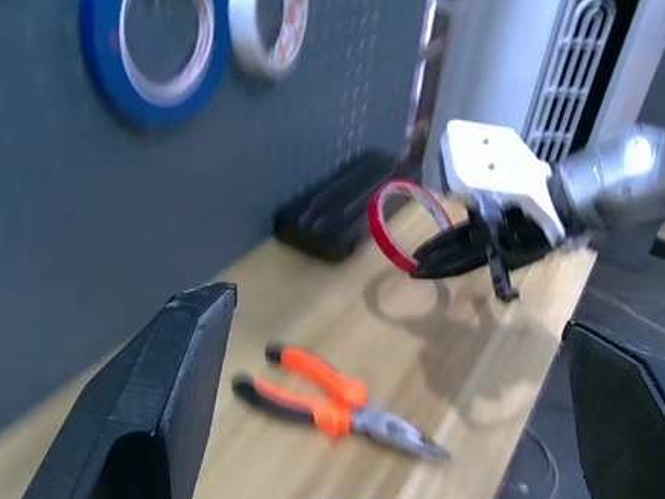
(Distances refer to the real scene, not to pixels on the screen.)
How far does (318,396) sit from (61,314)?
0.181 meters

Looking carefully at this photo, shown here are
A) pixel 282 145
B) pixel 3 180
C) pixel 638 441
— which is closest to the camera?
pixel 638 441

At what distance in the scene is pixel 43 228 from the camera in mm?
361

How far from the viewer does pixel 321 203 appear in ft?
1.977

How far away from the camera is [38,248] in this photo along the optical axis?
0.362 metres

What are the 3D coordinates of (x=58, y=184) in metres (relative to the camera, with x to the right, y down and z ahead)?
(-0.160, -0.037, 0.363)

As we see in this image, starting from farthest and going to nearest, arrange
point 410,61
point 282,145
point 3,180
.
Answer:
point 410,61, point 282,145, point 3,180

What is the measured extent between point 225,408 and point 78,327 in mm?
112

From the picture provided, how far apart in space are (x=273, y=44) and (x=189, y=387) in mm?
435

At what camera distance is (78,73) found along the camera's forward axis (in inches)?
13.97

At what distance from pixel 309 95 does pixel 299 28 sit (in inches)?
3.35

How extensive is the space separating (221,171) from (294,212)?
11.2 cm

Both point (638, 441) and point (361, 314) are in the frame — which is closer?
point (638, 441)

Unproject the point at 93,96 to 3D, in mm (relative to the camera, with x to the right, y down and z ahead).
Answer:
(-141, -90, 368)

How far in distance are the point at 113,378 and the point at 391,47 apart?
26.29 inches

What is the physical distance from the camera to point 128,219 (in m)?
0.418

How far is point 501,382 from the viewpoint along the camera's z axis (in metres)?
0.440

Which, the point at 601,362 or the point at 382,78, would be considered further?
the point at 382,78

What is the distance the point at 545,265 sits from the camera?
22.45 inches

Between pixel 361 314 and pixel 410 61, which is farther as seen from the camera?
pixel 410 61

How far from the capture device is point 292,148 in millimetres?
572

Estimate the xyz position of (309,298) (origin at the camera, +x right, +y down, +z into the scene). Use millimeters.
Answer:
(-20, 44, 527)

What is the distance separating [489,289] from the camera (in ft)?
1.754
